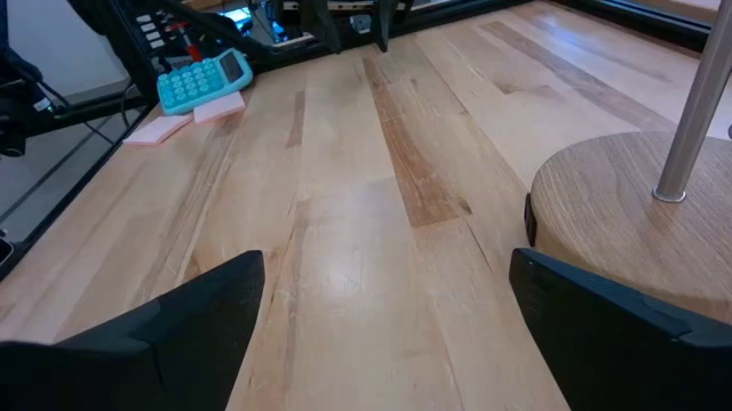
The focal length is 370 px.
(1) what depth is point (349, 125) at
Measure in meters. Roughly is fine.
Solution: Looks like 0.45 m.
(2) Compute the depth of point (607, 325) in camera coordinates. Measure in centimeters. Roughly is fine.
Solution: That's 7 cm.
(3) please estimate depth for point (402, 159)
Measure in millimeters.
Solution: Roughly 362 mm.
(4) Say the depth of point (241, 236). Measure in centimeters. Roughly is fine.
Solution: Its depth is about 32 cm.
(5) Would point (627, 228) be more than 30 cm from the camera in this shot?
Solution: No.
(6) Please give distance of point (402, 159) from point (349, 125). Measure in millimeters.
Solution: Roughly 113 mm.
